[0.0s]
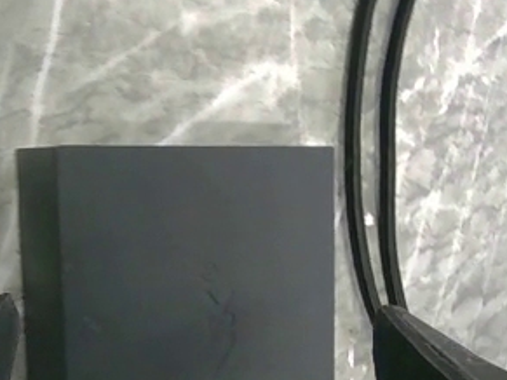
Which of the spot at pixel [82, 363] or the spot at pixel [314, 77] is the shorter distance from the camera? spot at pixel [82, 363]
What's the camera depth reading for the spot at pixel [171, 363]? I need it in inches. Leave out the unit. 7.2
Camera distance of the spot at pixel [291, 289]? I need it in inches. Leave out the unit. 8.4
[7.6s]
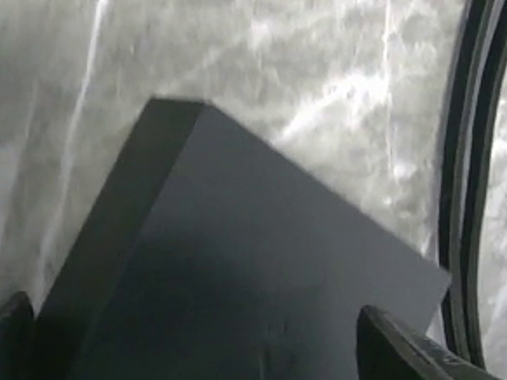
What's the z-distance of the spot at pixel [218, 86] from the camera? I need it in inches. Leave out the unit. 6.8
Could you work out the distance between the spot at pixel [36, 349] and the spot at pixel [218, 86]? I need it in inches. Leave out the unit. 3.0
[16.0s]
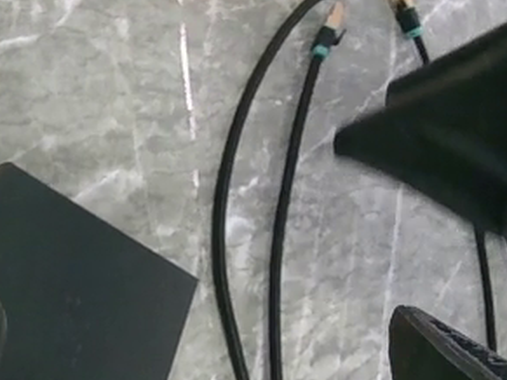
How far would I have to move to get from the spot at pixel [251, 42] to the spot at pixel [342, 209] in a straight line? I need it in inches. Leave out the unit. 4.5
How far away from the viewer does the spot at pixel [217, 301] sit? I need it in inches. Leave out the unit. 13.3
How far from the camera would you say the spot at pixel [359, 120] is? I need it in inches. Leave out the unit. 10.6
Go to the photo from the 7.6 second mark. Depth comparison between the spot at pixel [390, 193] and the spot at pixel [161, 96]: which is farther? spot at pixel [390, 193]
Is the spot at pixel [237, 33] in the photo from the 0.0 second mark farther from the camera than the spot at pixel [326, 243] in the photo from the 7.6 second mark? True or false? true
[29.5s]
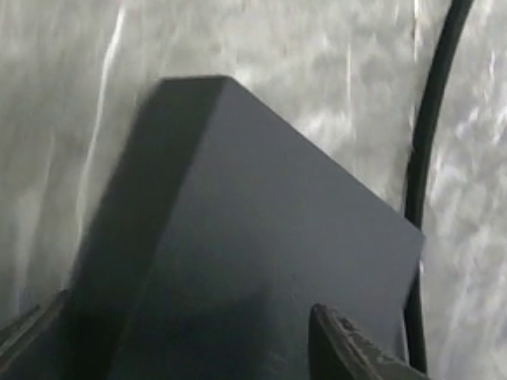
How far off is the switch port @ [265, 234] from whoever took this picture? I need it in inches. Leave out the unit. 6.7
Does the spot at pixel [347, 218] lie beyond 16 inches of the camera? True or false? false
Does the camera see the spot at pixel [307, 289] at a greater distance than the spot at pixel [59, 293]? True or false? true
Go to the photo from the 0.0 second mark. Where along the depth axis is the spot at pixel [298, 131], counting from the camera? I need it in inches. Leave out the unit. 9.9
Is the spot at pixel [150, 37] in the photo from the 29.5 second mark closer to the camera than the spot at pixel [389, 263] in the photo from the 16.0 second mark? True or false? true
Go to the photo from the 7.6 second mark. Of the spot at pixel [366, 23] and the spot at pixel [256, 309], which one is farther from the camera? spot at pixel [366, 23]
